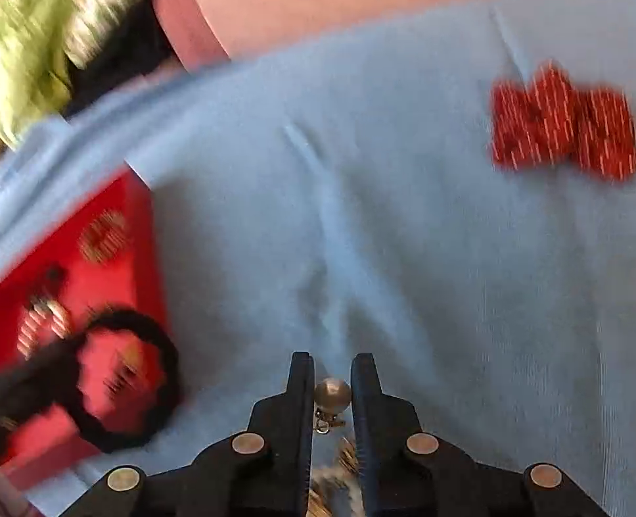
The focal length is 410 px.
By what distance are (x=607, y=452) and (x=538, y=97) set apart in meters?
0.18

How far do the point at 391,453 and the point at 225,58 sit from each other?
544 mm

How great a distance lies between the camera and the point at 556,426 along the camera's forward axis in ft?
0.44

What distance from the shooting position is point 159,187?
0.36m

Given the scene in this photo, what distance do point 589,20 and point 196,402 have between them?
43.7 cm

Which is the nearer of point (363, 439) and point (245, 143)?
point (363, 439)

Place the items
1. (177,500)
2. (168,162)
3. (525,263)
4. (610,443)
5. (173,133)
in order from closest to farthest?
1. (177,500)
2. (610,443)
3. (525,263)
4. (168,162)
5. (173,133)

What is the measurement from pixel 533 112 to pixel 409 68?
148 mm

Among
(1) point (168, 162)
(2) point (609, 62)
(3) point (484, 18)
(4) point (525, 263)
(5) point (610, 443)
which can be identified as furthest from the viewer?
(1) point (168, 162)

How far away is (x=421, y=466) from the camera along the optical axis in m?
0.07

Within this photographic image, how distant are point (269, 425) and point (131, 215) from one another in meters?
0.26

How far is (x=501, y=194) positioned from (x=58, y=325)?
354 millimetres

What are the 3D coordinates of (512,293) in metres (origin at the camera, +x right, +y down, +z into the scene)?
(0.092, 0.016, 0.175)

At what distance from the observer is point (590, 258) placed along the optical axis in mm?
164

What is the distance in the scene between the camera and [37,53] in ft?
1.65

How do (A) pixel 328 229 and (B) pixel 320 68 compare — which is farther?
(B) pixel 320 68

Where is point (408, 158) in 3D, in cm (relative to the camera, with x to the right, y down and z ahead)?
(5.8, -6.4, 24.8)

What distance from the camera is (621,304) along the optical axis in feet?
0.48

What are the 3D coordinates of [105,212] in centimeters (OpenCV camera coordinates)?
(-21.2, -4.5, 36.1)

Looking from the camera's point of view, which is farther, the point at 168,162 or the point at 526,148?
the point at 168,162

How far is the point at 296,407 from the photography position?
9.3 centimetres

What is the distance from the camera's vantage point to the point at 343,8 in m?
0.42

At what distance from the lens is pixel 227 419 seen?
19.9 cm
